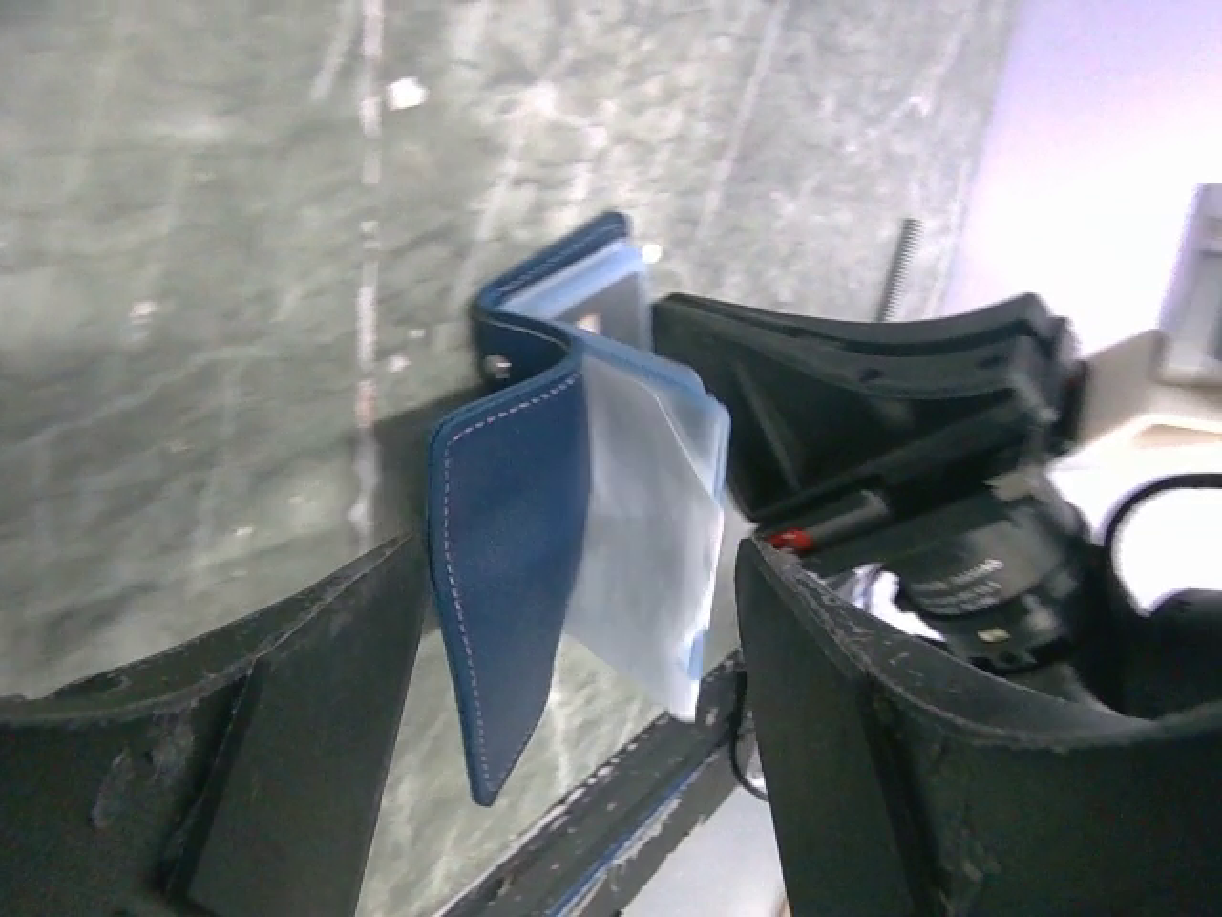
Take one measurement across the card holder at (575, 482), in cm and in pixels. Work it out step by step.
Real span ≈ 6.7 cm
Edge pixels: (428, 505), (720, 515)
Span in the image = √((720 − 428)² + (515 − 505)²) = 292 px
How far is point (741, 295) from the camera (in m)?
0.322
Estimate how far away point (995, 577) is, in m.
0.219
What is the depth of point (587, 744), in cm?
32.1
